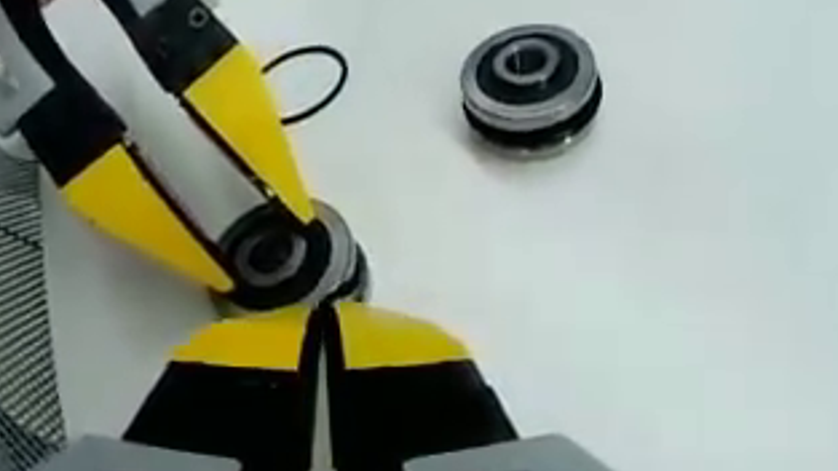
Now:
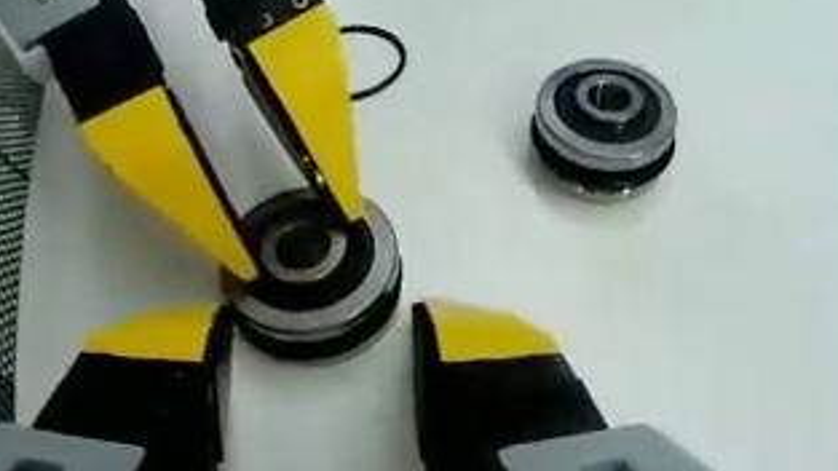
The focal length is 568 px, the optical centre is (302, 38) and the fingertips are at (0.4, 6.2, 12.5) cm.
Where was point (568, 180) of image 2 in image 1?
[503, 144]
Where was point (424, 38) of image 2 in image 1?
[354, 43]
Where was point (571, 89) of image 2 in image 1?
[490, 62]
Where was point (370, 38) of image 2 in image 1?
[313, 57]
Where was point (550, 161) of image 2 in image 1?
[483, 131]
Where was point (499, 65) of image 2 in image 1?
[425, 50]
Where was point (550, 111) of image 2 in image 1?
[473, 87]
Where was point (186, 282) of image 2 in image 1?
[189, 303]
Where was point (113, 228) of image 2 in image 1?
[123, 270]
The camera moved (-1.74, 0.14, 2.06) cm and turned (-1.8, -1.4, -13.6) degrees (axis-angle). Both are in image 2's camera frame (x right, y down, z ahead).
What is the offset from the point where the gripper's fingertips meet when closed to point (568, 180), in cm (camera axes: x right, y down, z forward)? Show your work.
Match in image 1: (503, 144)
Lens distortion: too large to triangulate
Depth by eye ≈ 13.3 cm
Right of the camera ≈ 6.9 cm
Down from the camera ≈ 3.7 cm
Offset = (right, down, depth) - fingertips = (6.9, 3.7, 13.3) - (0.4, 6.2, 12.5) = (6.5, -2.5, 0.8) cm
Between the fingers? no
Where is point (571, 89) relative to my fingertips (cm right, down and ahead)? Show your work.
Match in image 1: (490, 62)
Lens distortion: too large to triangulate
Depth by eye ≈ 14.5 cm
Right of the camera ≈ 7.5 cm
Down from the camera ≈ 1.4 cm
Offset = (right, down, depth) - fingertips = (7.5, 1.4, 14.5) - (0.4, 6.2, 12.5) = (7.1, -4.8, 2.0) cm
Between the fingers? no
